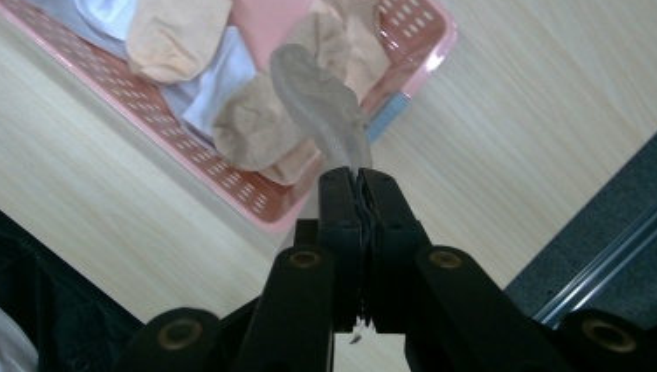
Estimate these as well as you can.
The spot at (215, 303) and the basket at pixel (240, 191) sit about one hundred thirty-nine millimetres from each other.
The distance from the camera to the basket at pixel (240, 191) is three hundred three millimetres.
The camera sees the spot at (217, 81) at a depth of three hundred thirteen millimetres.
